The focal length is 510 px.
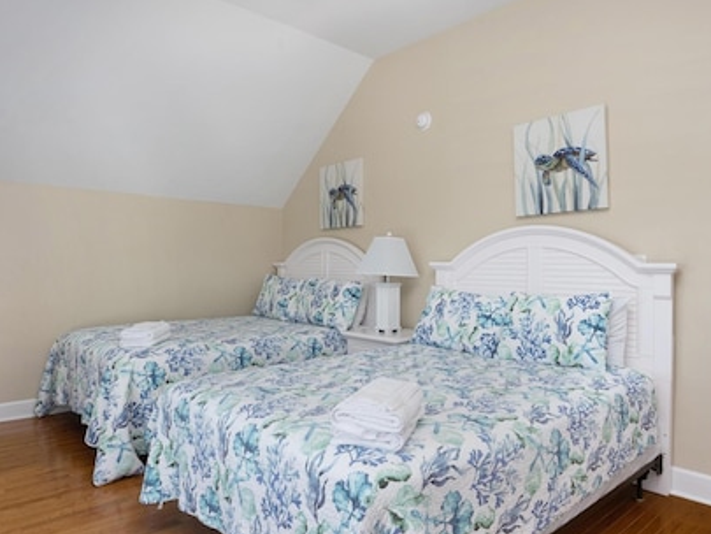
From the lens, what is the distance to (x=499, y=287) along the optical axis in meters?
3.09

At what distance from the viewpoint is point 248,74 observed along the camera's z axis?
12.8 feet

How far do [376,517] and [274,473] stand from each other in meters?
0.39

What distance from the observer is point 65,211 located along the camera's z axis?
407 cm

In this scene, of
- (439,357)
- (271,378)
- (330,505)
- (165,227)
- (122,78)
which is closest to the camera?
(330,505)

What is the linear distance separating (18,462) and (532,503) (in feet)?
9.37

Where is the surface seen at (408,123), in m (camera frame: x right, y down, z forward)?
(0.41, -1.09, 3.85)

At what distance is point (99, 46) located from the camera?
329 centimetres

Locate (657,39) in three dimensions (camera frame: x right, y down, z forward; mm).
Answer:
(1550, -1162, 2491)

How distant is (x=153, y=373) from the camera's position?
2812 mm

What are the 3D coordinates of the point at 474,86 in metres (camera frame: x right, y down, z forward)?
(0.81, -1.21, 3.36)

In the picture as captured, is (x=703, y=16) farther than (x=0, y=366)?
No

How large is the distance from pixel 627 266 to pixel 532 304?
516mm

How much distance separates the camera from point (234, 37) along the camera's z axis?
11.7ft

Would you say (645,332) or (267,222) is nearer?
(645,332)

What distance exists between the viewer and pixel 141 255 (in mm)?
4416

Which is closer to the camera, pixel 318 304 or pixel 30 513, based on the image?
pixel 30 513

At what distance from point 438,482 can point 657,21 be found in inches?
99.8

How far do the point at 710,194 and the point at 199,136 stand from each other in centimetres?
355

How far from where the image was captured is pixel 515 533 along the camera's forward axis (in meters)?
1.53

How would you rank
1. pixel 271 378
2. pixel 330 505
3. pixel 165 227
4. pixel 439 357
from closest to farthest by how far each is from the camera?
pixel 330 505 < pixel 271 378 < pixel 439 357 < pixel 165 227

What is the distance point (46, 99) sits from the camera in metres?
3.47

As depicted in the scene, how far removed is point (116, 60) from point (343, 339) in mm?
2403
